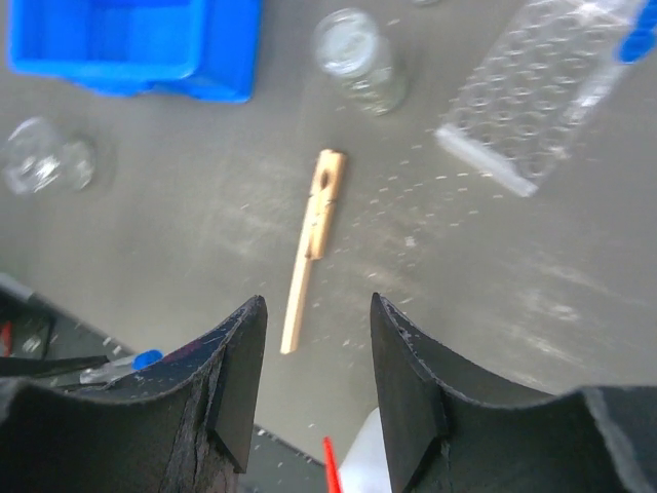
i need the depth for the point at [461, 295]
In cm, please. ~31.2 centimetres
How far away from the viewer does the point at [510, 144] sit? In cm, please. ~26.6 centimetres
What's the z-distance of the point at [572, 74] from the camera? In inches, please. ~10.8 inches
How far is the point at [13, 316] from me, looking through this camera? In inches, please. ~18.8 inches
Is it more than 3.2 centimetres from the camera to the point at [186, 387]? Yes
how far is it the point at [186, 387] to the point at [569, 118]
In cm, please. ~30.2 centimetres
